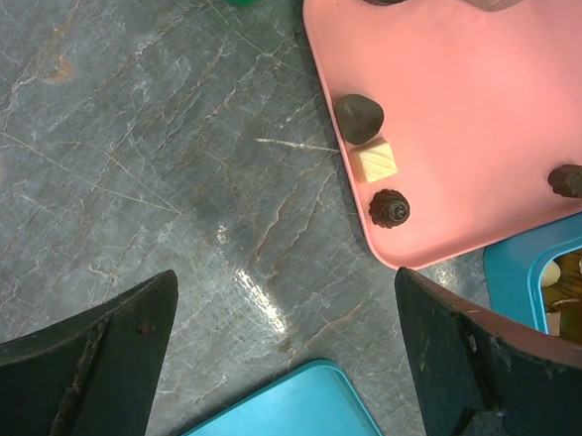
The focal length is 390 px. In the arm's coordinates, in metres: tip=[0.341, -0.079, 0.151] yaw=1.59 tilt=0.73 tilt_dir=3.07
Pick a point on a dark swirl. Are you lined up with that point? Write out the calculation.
Dark swirl: at (389, 209)
Where the gripper would land if lowered vertically: (273, 226)
Gap right in the image ≈ 0.082 m
Gap up in the image ≈ 0.013 m
Image right, in the arm's axes = (cos(yaw), sin(yaw)) = (cos(1.59), sin(1.59)) = (-0.019, 1.000)
Image up, in the arm's axes = (-sin(yaw), cos(yaw)) = (-1.000, -0.019)
Move = gap right × image right + gap up × image up = 0.082 × (-0.019, 1.000) + 0.013 × (-1.000, -0.019) = (-0.015, 0.082) m
Target = tip + move = (0.341, -0.079) + (-0.015, 0.082) = (0.326, 0.003) m
Distance to move = √((-0.015)² + 0.082²) = 0.083 m
Lined up (within 0.02 m)? 0.083 ≥ 0.02, so no
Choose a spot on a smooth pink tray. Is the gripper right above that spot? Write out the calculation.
Smooth pink tray: at (488, 95)
Where the gripper would land if lowered vertically: (273, 226)
Gap right in the image ≈ 0.160 m
Gap up in the image ≈ 0.096 m
Image right, in the arm's axes = (cos(yaw), sin(yaw)) = (cos(1.59), sin(1.59)) = (-0.019, 1.000)
Image up, in the arm's axes = (-sin(yaw), cos(yaw)) = (-1.000, -0.019)
Move = gap right × image right + gap up × image up = 0.160 × (-0.019, 1.000) + 0.096 × (-1.000, -0.019) = (-0.099, 0.158) m
Target = tip + move = (0.341, -0.079) + (-0.099, 0.158) = (0.242, 0.079) m
Distance to move = √((-0.099)² + 0.158²) = 0.186 m
Lined up (within 0.02 m)? 0.186 ≥ 0.02, so no
